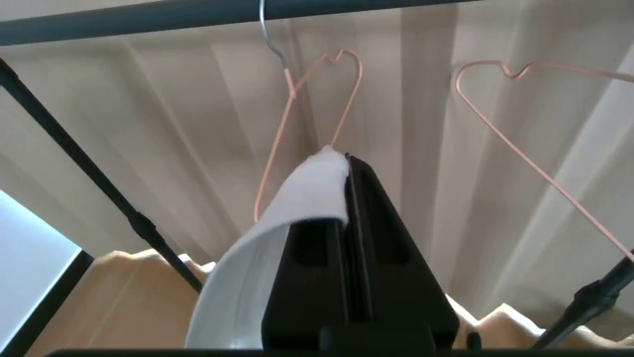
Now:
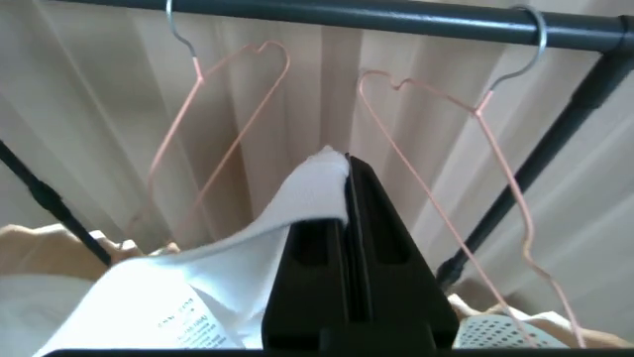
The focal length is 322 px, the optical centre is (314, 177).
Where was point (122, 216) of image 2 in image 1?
[206, 240]
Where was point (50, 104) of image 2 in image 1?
[142, 140]
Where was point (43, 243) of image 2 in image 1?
[140, 267]
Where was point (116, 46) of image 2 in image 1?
[197, 77]
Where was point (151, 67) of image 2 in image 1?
[230, 93]
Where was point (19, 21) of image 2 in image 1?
[117, 68]
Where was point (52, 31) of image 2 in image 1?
[143, 72]
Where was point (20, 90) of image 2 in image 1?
[119, 130]
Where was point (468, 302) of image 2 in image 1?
[593, 329]
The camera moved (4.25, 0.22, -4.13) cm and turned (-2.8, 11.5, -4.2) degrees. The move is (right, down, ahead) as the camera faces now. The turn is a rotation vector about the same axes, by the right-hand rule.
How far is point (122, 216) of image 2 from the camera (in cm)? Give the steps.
Match in image 1: (206, 240)
Lens distortion: small
With the camera's turn undone = (206, 240) rotated by (2.8, -11.5, 4.2) degrees = (125, 218)
Parallax in x = 125 - 122 = 3 px, too small to triangulate
Depth ~ 115.4 cm
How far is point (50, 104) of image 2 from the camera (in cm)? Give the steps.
Match in image 1: (142, 140)
Lens distortion: small
With the camera's turn undone = (142, 140) rotated by (2.8, -11.5, 4.2) degrees = (50, 100)
Parallax in y = 100 - 104 = -4 px, too small to triangulate
Depth ~ 77.4 cm
